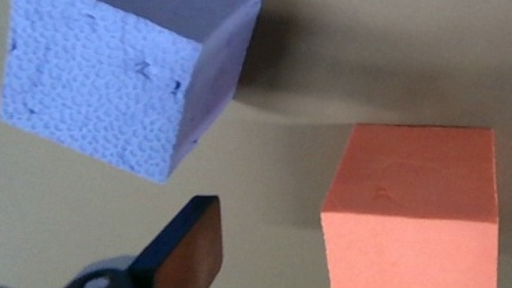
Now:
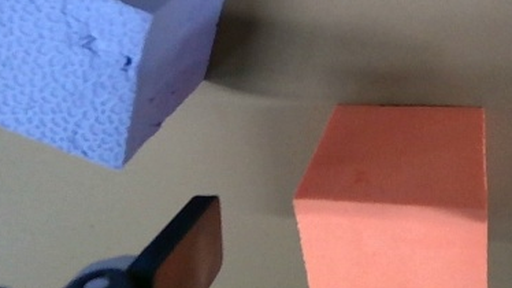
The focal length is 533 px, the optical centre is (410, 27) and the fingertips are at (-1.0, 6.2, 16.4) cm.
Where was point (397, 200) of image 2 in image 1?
[415, 214]
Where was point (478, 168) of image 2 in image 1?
[488, 184]
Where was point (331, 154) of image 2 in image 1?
[354, 170]
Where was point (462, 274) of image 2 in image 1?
[474, 283]
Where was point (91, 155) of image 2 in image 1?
[138, 169]
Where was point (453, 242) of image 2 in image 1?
[466, 252]
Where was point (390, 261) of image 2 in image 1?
[407, 270]
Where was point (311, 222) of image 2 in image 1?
[335, 234]
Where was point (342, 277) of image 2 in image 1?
[364, 285]
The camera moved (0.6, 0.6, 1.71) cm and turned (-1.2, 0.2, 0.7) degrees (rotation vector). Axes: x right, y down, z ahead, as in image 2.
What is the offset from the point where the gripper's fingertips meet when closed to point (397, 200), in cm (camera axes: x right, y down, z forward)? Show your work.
Same point in image 1: (415, 214)
Lens distortion: small
With the camera's turn undone = (415, 214) rotated by (1.2, -0.2, -0.7) degrees = (415, 201)
Shift in x = 415 - 397 = 18 px
Pixels from centre = 415 - 410 = 5 px
Depth = (focal length · move right - pixels from centre · move ahead) / shift = (533 · 0.6 - 5 · 1.71) / 18 = (319.8 - 8.55) / 18 = 311.25 / 18 = 17.3 cm
Right of the camera = (x - centre x) · depth / focal length = (397 - 410) · 17.3 / 533 = -0.4 cm
Down from the camera = (y - centre y) · depth / focal length = (200 - 27) · 17.3 / 533 = 5.6 cm
Offset = (right, down, depth) - fingertips = (-0.4, 5.6, 17.3) - (-1.0, 6.2, 16.4) = (0.6, -0.6, 0.9) cm
Between the fingers? maybe
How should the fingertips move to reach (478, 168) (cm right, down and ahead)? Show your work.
Same point in image 1: (488, 184)
Lens distortion: small
With the camera's turn undone = (488, 184) rotated by (1.2, -0.2, -0.7) degrees = (487, 171)
Shift in x = 487 - 478 = 9 px, too small to triangulate
Estimated depth ≈ 18.0 cm
Right of the camera = (x - centre x) · depth / focal length = (478 - 410) · 18.0 / 533 = 2.3 cm
Down from the camera = (y - centre y) · depth / focal length = (168 - 27) · 18.0 / 533 = 4.8 cm
Offset = (right, down, depth) - fingertips = (2.3, 4.8, 18.0) - (-1.0, 6.2, 16.4) = (3.3, -1.4, 1.6) cm
Between the fingers? no
